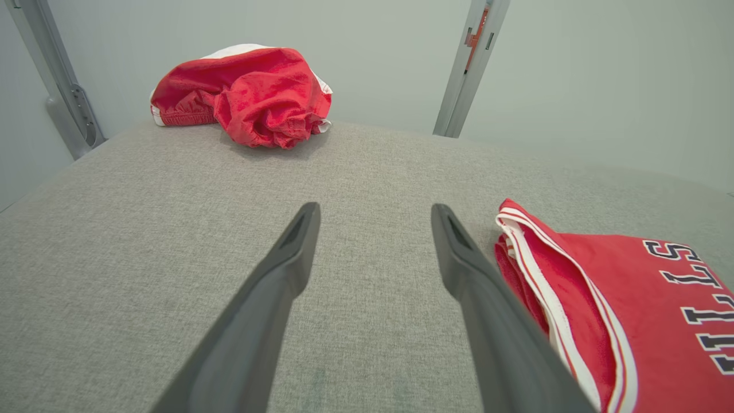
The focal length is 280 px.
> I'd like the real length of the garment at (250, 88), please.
around 20.8cm
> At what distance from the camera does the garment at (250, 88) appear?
It's about 32.5cm away.
